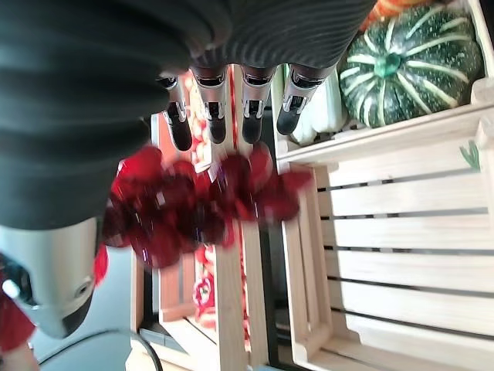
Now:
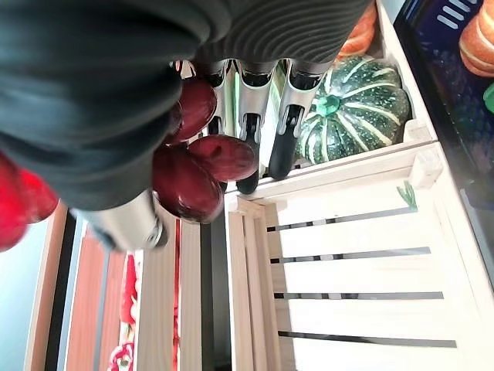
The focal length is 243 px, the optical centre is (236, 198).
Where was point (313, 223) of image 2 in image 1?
[368, 184]
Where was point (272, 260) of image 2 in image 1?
[322, 218]
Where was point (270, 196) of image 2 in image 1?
[323, 160]
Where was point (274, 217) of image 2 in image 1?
[325, 179]
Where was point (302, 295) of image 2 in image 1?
[351, 248]
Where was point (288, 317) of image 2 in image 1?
[337, 265]
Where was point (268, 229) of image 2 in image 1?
[318, 190]
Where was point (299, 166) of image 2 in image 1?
[355, 127]
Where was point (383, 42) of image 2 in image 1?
out of view
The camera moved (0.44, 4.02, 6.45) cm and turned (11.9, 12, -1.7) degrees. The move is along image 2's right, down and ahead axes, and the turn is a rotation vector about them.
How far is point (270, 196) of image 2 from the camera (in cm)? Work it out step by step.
In image 1: (323, 160)
Lens distortion: small
Without the rotation = (323, 160) rotated by (-11.9, -12, 1.7) degrees = (268, 213)
Disparity in y = 213 - 196 = 17 px
Pixels from centre = 213 - 198 = 15 px
Depth = (focal length × move down - pixels from centre × move ahead) / disparity = (243 × 4.02 - 15 × 6.45) / 17 = (976.86 - 96.75) / 17 = 880.11 / 17 = 51.8 cm
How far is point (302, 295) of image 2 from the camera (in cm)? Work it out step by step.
In image 1: (351, 248)
Lens distortion: small
Without the rotation = (351, 248) rotated by (-11.9, -12, 1.7) degrees = (297, 301)
Disparity in y = 301 - 295 = 6 px, too small to triangulate
Depth ≈ 51.9 cm
